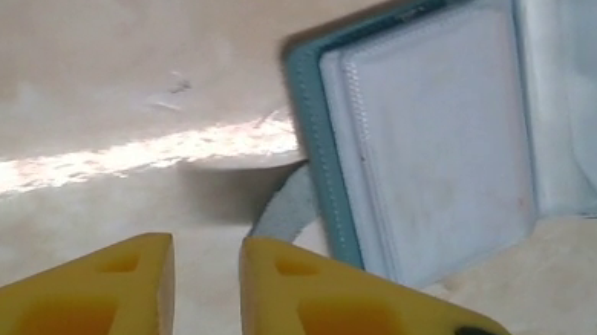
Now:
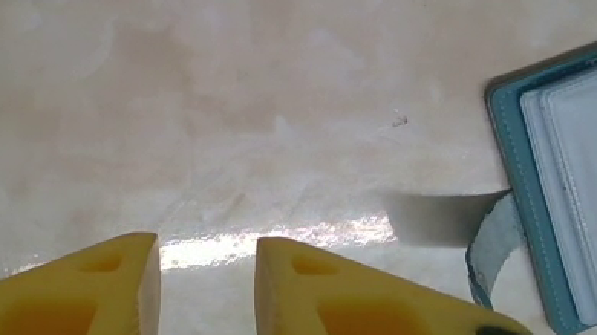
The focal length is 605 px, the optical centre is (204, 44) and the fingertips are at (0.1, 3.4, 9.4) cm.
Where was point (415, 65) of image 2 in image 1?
[199, 18]
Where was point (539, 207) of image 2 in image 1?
[335, 179]
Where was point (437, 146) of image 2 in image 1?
[224, 114]
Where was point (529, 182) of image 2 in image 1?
[326, 153]
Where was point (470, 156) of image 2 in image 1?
[262, 125]
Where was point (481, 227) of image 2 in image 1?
[270, 204]
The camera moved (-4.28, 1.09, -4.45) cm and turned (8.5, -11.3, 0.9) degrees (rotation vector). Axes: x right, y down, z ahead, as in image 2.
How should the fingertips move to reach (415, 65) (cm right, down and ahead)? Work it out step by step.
In image 1: (199, 18)
Lens distortion: small
With the camera's turn undone = (199, 18) rotated by (-8.5, 11.3, -0.9) degrees = (320, 108)
Disparity in x = 320 - 415 = -95 px
Pixels from centre = 320 - 204 = 116 px
Depth = (focal length × move right - pixels from centre × move ahead) / disparity = (605 × (-4.28) - 116 × (-4.45)) / (-95) = (-2589.4 - (-516.2)) / (-95) = -2073.2 / (-95) = 21.8 cm
Right of the camera = (x - centre x) × depth / focal length = (415 - 204) × 21.8 / 605 = 7.6 cm
Down from the camera = (y - centre y) × depth / focal length = (65 - 44) × 21.8 / 605 = 0.8 cm
From the fingertips = (right, down, depth) - fingertips = (7.6, 0.8, 21.8) - (0.1, 3.4, 9.4) = (7.5, -2.6, 12.4) cm
Is that point where the fingertips would close? no
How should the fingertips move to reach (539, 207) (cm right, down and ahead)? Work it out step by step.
In image 1: (335, 179)
Lens distortion: small
With the camera's turn undone = (335, 179) rotated by (-8.5, 11.3, -0.9) degrees = (481, 287)
Disparity in y = 287 - 207 = 80 px
Pixels from centre = 287 - 44 = 243 px
Depth = (focal length × move down - pixels from centre × move ahead) / disparity = (605 × 1.09 - 243 × (-4.45)) / 80 = (659.45 - (-1081.35)) / 80 = 1740.8 / 80 = 21.8 cm
Right of the camera = (x - centre x) × depth / focal length = (539 - 204) × 21.8 / 605 = 12.1 cm
Down from the camera = (y - centre y) × depth / focal length = (207 - 44) × 21.8 / 605 = 5.9 cm
From the fingertips = (right, down, depth) - fingertips = (12.1, 5.9, 21.8) - (0.1, 3.4, 9.4) = (12.0, 2.5, 12.4) cm
Is that point where the fingertips would close? no
